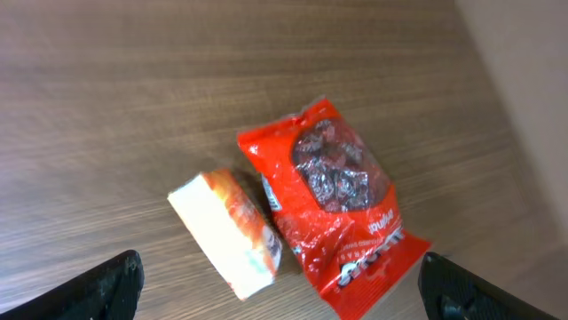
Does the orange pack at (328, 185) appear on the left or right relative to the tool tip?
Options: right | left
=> right
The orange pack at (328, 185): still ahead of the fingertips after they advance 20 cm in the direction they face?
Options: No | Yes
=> No
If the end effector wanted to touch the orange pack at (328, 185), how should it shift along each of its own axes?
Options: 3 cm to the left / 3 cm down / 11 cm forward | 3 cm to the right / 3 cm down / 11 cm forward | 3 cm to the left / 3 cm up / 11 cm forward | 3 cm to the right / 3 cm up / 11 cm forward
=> 3 cm to the right / 3 cm down / 11 cm forward
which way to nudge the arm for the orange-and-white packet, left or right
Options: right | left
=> left
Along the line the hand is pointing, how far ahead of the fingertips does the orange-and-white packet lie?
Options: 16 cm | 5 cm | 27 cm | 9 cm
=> 5 cm
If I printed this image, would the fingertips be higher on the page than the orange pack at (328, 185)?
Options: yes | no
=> no
